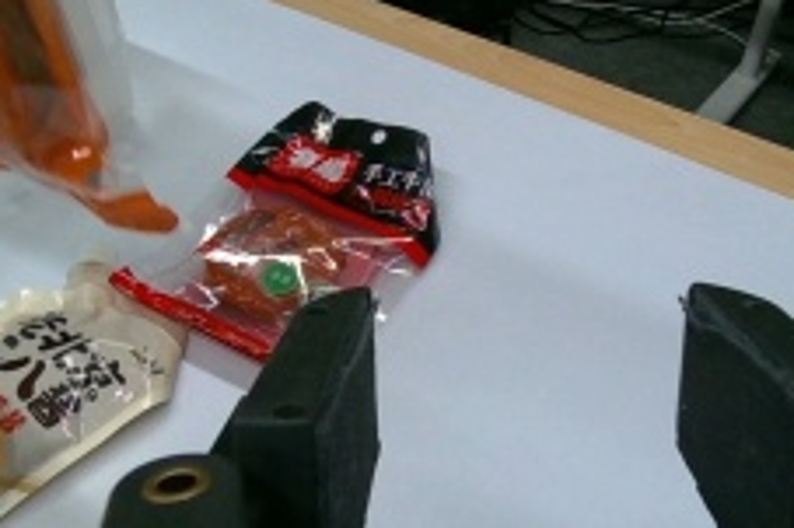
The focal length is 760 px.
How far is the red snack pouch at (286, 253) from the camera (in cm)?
37.7
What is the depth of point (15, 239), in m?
0.371
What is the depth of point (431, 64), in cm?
49.1
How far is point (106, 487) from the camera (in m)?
0.281
